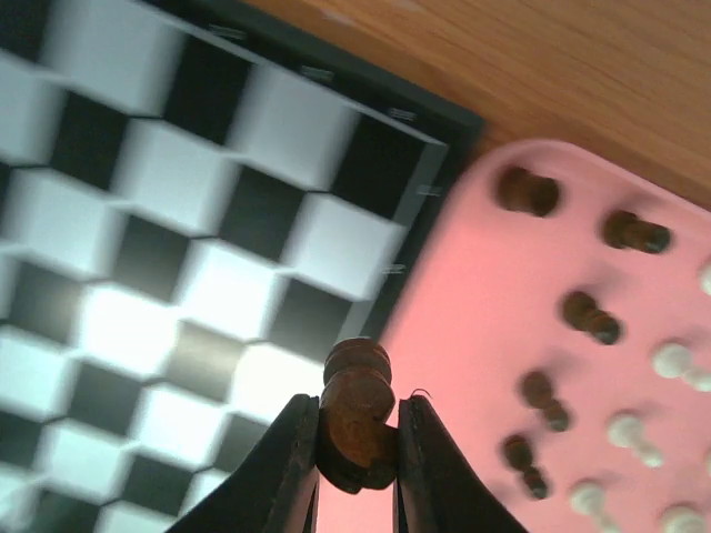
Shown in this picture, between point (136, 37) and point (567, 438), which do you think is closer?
point (136, 37)

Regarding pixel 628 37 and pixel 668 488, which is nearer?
pixel 628 37

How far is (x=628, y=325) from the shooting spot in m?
0.186

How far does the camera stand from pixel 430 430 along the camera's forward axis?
0.243 ft

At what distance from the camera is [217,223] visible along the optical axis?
0.158m

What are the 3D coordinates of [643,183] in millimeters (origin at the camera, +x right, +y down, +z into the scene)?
(107, -30, 160)

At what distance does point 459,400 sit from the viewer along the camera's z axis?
194 mm

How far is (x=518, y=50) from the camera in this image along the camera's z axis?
159mm

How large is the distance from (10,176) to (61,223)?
23mm

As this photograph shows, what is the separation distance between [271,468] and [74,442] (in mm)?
164

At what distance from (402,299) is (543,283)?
0.062 meters

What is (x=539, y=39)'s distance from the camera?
15.9cm

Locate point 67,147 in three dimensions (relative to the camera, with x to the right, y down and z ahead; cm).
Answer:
(-10.1, -4.1, 15.0)

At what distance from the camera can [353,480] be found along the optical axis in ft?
0.274

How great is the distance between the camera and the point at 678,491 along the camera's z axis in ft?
0.687

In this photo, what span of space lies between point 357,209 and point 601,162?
9.1 centimetres

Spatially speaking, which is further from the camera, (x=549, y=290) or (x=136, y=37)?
(x=549, y=290)
